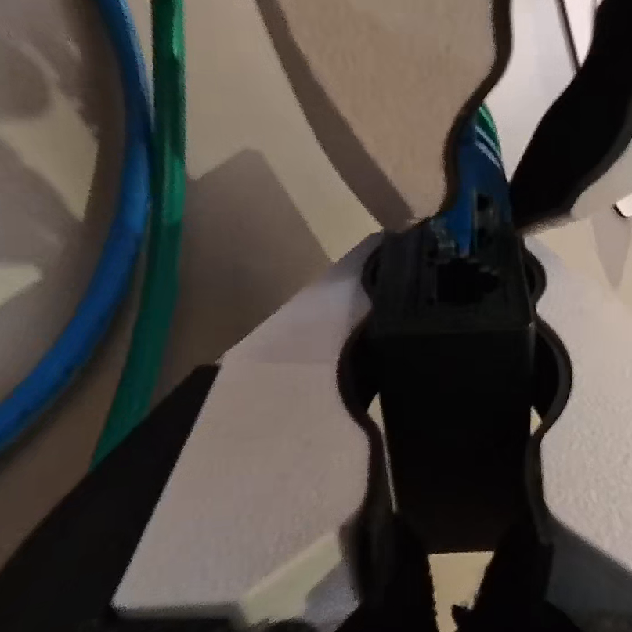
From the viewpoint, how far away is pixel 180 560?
2.87 inches

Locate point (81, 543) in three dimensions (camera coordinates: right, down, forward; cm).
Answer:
(-2.4, 2.5, 7.7)

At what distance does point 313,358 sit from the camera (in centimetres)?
9.7

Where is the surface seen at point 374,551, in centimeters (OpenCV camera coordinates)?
(0.8, 2.8, 7.7)

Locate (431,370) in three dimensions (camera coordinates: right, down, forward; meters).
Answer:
(0.018, 0.008, 0.092)

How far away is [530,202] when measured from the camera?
92mm

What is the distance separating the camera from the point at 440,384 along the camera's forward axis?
9.3cm

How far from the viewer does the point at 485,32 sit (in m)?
0.059

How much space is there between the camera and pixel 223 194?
0.166 meters

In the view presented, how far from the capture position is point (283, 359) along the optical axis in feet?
0.324

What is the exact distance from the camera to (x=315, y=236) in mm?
187

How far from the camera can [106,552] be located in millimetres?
76
